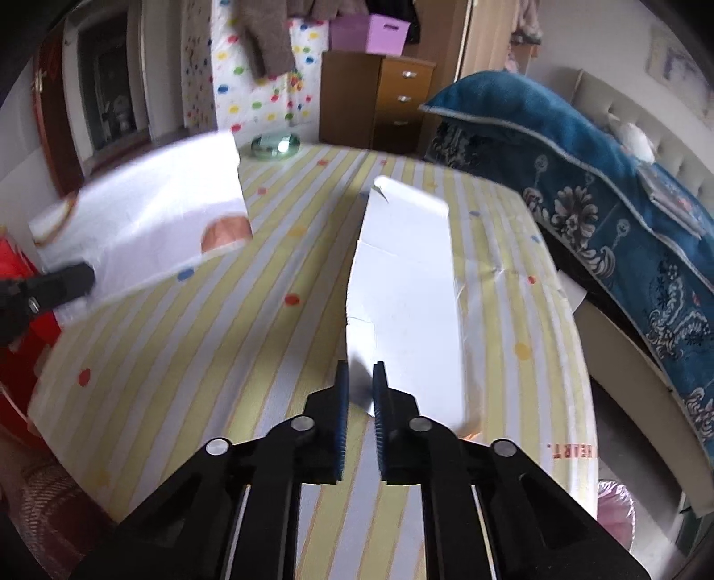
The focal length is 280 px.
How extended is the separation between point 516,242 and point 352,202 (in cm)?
17.3

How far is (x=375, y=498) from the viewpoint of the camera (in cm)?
10.6

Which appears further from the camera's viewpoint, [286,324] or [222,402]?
[286,324]

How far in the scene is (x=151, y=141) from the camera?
172.5 cm

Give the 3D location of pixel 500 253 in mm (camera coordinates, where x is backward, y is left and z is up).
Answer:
(-231, -131, 46)

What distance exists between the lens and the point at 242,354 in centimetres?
14.7

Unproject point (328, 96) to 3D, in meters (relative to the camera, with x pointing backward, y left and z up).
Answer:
(-1.185, 0.178, 1.128)

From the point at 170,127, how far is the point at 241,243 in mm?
2920

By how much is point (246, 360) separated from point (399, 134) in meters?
1.461

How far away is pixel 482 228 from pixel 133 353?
12.50 inches

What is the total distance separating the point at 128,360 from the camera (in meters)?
0.130

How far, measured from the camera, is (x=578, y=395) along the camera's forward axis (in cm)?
14.6

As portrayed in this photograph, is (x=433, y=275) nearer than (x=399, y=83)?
Yes

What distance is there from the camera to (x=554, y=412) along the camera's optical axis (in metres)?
0.137

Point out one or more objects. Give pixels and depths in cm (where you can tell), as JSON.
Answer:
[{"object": "flattened white carton", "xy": [401, 286], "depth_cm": 17.6}, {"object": "pink-lined container", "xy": [615, 507]}]

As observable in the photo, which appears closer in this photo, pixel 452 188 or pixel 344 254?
pixel 344 254

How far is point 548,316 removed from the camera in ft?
0.618

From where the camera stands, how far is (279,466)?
5.8cm
